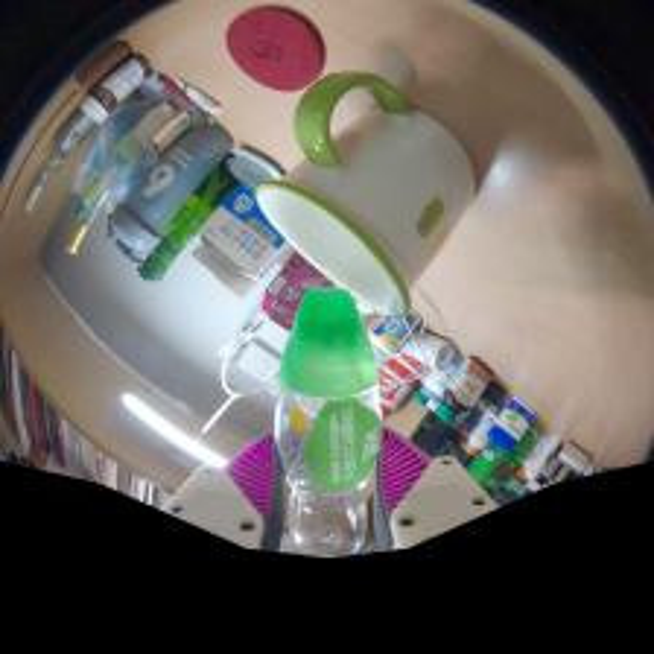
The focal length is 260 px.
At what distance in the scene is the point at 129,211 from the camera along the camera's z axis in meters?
0.225

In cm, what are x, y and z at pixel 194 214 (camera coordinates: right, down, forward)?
(-21.7, -18.2, 34.8)

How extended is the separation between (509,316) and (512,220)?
121 millimetres

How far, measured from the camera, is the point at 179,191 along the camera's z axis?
0.266m

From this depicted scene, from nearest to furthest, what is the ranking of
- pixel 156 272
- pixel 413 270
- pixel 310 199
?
pixel 310 199 → pixel 413 270 → pixel 156 272

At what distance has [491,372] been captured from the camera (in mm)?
357

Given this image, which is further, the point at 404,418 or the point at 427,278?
the point at 404,418

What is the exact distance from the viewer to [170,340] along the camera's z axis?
0.565 m

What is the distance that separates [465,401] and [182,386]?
2.184ft

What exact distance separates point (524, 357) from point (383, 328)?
237 millimetres

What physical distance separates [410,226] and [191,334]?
61.9 cm

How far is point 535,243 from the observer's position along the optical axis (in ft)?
0.367

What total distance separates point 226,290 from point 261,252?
28.8 centimetres

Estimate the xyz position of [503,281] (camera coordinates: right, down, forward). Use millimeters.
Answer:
(146, -36, 172)

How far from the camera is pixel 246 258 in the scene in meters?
0.337

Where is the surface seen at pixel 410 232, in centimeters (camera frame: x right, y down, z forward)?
(3.2, -3.6, 9.1)

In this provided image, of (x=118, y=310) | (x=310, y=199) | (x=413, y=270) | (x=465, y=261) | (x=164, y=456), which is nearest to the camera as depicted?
(x=310, y=199)

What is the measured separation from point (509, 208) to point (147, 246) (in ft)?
1.294

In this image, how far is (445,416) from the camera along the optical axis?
356 mm

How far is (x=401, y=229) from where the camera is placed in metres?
0.088

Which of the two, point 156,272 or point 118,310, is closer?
point 156,272

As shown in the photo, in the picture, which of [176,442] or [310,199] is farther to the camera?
[176,442]

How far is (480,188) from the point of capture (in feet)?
0.381
